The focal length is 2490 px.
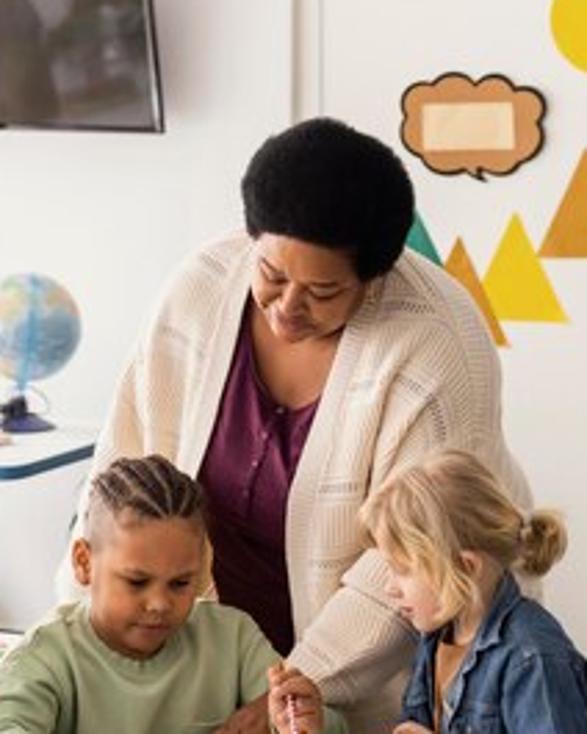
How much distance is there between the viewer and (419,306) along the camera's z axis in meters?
3.14

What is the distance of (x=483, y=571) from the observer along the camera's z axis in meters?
2.87

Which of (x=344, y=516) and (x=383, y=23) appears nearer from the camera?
(x=344, y=516)

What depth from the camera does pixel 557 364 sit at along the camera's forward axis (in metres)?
5.29

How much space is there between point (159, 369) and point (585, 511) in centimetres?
222

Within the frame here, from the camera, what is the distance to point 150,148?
549 cm

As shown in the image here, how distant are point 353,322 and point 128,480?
414 mm

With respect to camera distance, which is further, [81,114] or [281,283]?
[81,114]

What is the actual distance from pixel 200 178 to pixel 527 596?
2.61 meters

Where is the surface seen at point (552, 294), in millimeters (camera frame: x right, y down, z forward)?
(550, -153, 5287)

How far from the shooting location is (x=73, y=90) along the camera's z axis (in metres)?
5.42

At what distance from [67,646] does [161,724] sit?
0.14m

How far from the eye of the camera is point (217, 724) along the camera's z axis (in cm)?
295

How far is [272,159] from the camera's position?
305cm

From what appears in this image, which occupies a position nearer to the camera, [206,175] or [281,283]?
[281,283]

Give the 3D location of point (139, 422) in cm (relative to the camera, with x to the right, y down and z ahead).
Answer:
(-20, 7, 326)

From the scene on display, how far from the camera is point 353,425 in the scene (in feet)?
10.1

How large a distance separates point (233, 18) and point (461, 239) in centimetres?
69

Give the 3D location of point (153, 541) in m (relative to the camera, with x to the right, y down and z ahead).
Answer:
(-0.16, 0.20, 2.83)

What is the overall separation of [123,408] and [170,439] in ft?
0.26

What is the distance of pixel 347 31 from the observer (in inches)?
211
